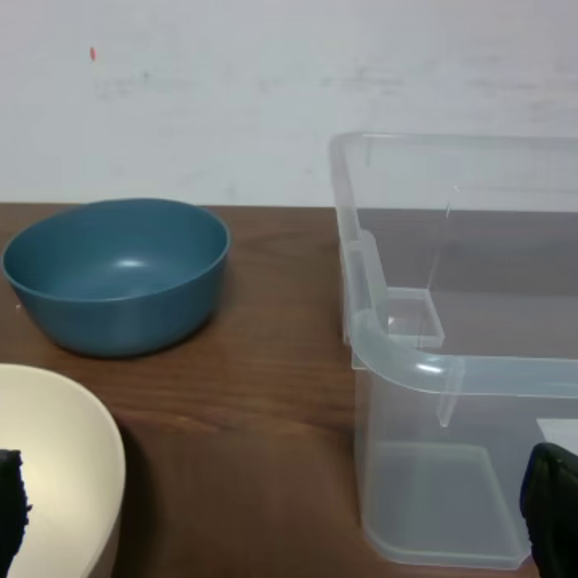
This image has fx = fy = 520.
Which way should the gripper move sideways to get away from the blue bowl at column 116, row 265, left or right? Right.
Give the horizontal direction the container at column 557, row 264 has to move in to be centred in the image. Left.
Does pushing the gripper 30 inches ahead make its fingertips undershoot the blue bowl at column 116, row 265? True or false? False.
In the direction the gripper is pointing, would moving 30 inches take the fingertips beyond the container at column 557, row 264? True or false? True.
